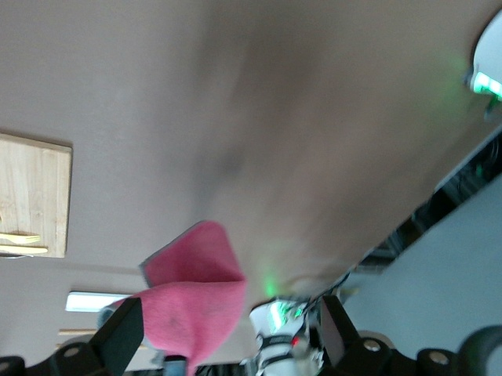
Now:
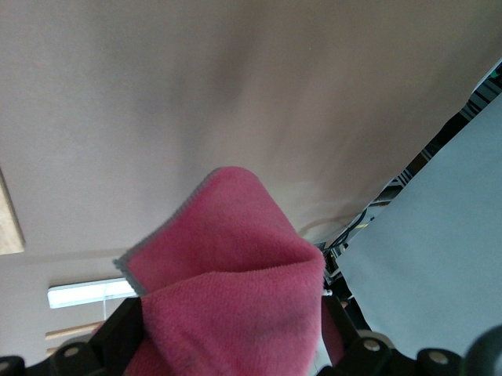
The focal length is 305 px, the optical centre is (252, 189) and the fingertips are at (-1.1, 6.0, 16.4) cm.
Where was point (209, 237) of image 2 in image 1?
[190, 260]
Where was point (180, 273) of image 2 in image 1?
[173, 278]
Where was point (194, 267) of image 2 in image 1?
[180, 276]
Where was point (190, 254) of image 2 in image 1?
[179, 268]
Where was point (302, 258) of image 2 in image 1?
[237, 279]
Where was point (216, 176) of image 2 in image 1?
[201, 225]
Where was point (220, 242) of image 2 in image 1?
[196, 264]
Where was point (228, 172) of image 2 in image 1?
[209, 224]
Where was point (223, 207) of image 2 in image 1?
[201, 244]
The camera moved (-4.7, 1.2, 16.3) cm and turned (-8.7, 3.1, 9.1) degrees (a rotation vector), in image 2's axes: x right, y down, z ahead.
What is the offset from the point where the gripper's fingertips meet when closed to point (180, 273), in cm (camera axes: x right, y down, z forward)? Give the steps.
Same point in image 1: (173, 278)
Lens distortion: small
With the camera's turn undone = (173, 278) rotated by (8.7, -3.1, -9.1) degrees = (170, 243)
Parallax in y = 243 − 273 = -30 px
Pixels from centre = 243 − 189 = 54 px
Depth = (focal length × move down − pixels from centre × move ahead) ÷ parallax = (305 × 1.2 − 54 × 16.3) ÷ (-30) = (366 − 880.2) ÷ (-30) = -514.2 ÷ (-30) = 17.1 cm
Right of the camera = (x − centre x) × depth ÷ focal length = (180 − 252) × 17.1 ÷ 305 = -4.0 cm
Down from the camera = (y − centre y) × depth ÷ focal length = (273 − 189) × 17.1 ÷ 305 = 4.7 cm
Offset = (right, down, depth) − fingertips = (-4.0, 4.7, 17.1) − (-1.1, 6.0, 16.4) = (-2.9, -1.3, 0.7) cm
Is that point where the fingertips would close? maybe
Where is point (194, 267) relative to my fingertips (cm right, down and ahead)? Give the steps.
Same point in image 1: (180, 276)
Lens distortion: small
With the camera's turn undone = (180, 276) rotated by (8.7, -3.1, -9.1) degrees = (176, 240)
Parallax in y = 240 − 267 = -27 px
Pixels from centre = 240 − 189 = 51 px
Depth = (focal length × move down − pixels from centre × move ahead) ÷ parallax = (305 × 1.2 − 51 × 16.3) ÷ (-27) = (366 − 831.3) ÷ (-27) = -465.3 ÷ (-27) = 17.2 cm
Right of the camera = (x − centre x) × depth ÷ focal length = (194 − 252) × 17.2 ÷ 305 = -3.3 cm
Down from the camera = (y − centre y) × depth ÷ focal length = (267 − 189) × 17.2 ÷ 305 = 4.4 cm
Offset = (right, down, depth) − fingertips = (-3.3, 4.4, 17.2) − (-1.1, 6.0, 16.4) = (-2.2, -1.6, 0.8) cm
Is that point where the fingertips would close? maybe
